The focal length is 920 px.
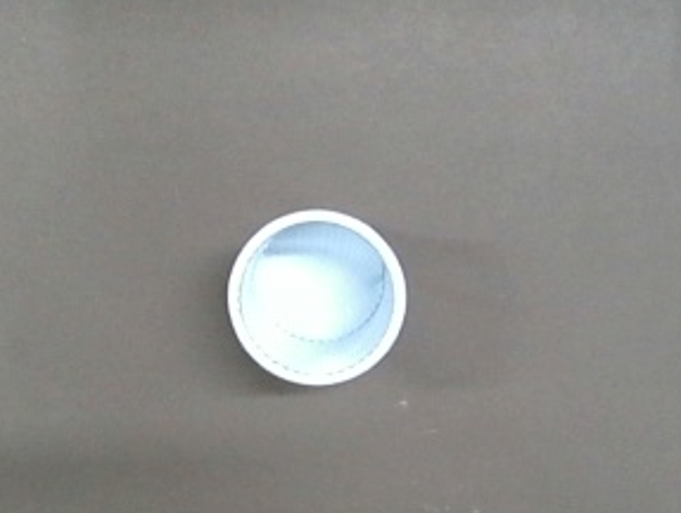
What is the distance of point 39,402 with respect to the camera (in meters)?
0.572

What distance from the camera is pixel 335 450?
22.75 inches

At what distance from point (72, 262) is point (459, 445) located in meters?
0.268

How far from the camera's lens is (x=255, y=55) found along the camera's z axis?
1.825ft

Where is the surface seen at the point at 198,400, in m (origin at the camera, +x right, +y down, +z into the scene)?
(-0.090, 0.091, 0.574)

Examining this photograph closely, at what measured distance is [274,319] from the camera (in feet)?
1.824

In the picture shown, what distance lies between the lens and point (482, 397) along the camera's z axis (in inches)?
22.70

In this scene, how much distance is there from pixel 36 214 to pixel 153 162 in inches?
3.12

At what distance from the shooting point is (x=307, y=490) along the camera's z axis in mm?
580

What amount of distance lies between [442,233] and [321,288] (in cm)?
8.1

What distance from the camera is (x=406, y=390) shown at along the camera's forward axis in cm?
57.5

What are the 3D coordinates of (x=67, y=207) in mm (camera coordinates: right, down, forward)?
(-167, -29, 562)

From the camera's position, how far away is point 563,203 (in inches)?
22.31

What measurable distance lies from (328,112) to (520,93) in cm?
11.4

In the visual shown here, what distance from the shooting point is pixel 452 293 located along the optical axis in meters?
0.570

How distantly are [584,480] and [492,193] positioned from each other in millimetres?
193

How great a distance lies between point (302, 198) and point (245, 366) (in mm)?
110

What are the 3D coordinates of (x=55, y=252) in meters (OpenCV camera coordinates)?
(-0.176, -0.002, 0.564)
